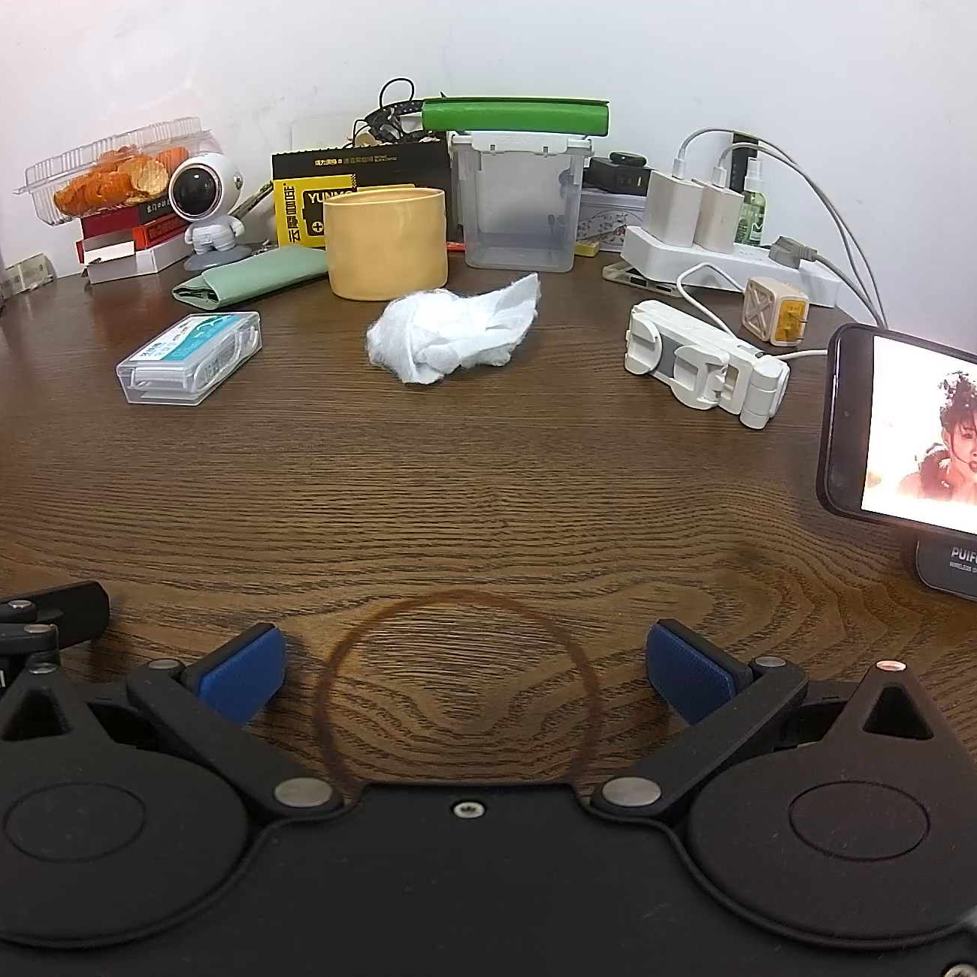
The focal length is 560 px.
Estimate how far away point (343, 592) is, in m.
0.169
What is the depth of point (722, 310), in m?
0.377
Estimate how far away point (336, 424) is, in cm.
24.6
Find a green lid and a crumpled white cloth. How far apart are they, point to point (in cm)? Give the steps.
Green lid: at (517, 118), depth ≈ 36.3 cm
Crumpled white cloth: at (452, 331), depth ≈ 27.1 cm
Difference in the image plane ≈ 21.8 cm
Depth difference = 36.3 - 27.1 = 9.2 cm
Total distance = sqrt(difference in the image plane^2 + depth difference^2) = sqrt(21.8^2 + 9.2^2) = 23.7 cm
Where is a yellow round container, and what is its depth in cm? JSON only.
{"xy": [388, 243], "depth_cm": 35.9}
